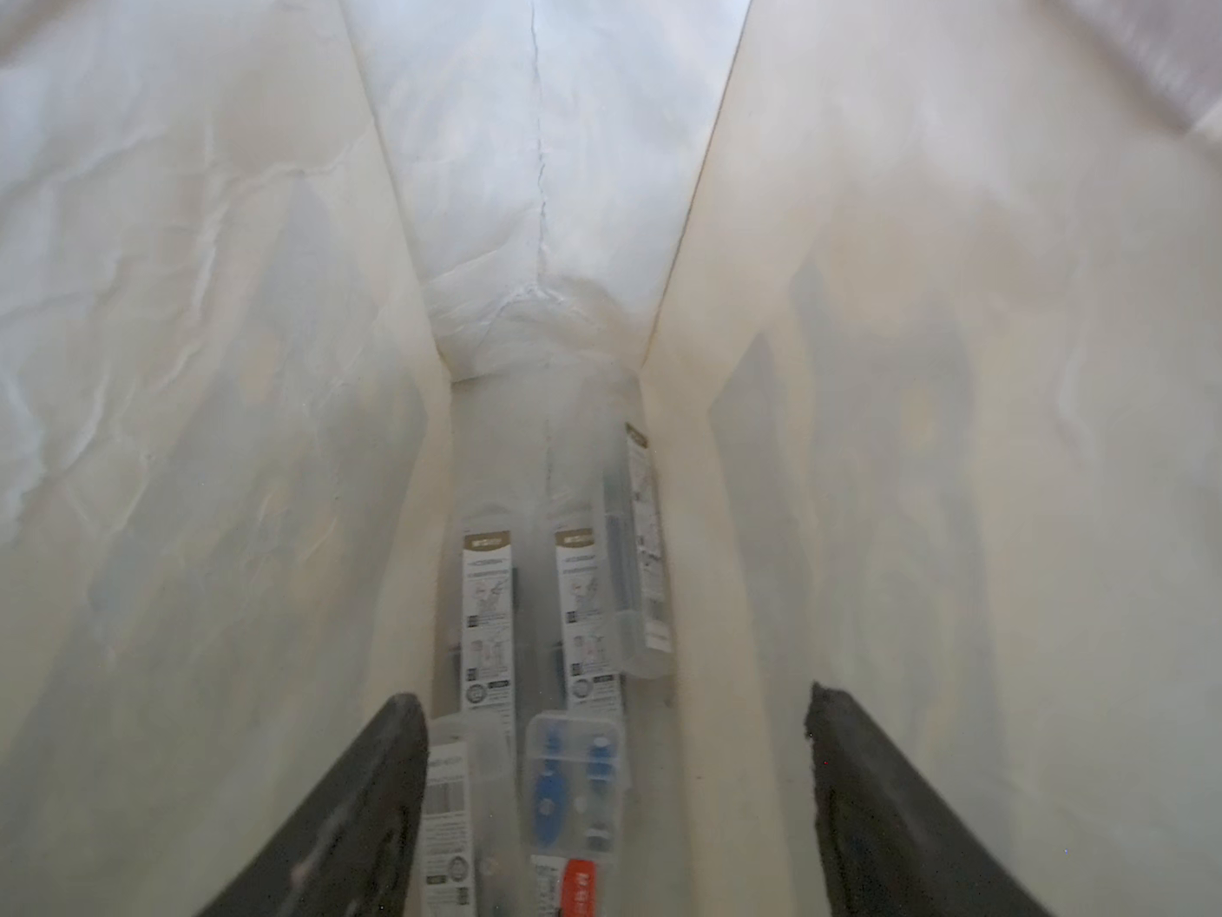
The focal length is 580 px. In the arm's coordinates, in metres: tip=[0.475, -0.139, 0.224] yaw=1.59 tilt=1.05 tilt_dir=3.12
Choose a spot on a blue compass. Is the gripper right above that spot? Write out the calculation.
Blue compass: at (573, 777)
Where the gripper would land: (590, 775)
Gap right in the picture ≈ -0.008 m
Gap up in the picture ≈ -0.001 m
Picture right, in the arm's axes = (cos(yaw), sin(yaw)) = (cos(1.59), sin(1.59)) = (-0.019, 1.000)
Picture up, in the arm's axes = (-sin(yaw), cos(yaw)) = (-1.000, -0.019)
Move = gap right × picture right + gap up × picture up = -0.008 × (-0.019, 1.000) + (-0.001) × (-1.000, -0.019) = (0.001, -0.008) m
Goal = tip + move = (0.475, -0.139) + (0.001, -0.008) = (0.476, -0.147) m
Length of the move = √(0.001² + (-0.008)²) = 0.008 m
Lined up (within 0.02 m)? 0.008 < 0.02, so yes
